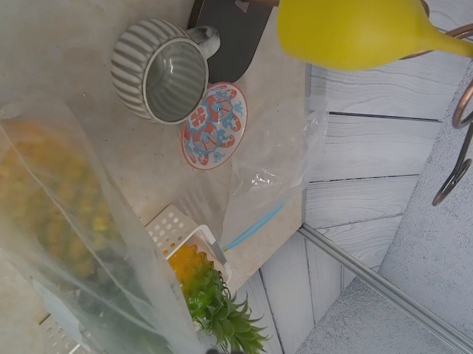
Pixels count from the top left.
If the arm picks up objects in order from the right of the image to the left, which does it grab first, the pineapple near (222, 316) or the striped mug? The pineapple
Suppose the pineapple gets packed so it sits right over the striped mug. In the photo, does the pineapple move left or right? Left
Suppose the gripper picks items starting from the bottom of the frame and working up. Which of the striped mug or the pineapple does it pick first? The pineapple
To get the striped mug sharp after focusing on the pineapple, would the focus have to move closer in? Yes
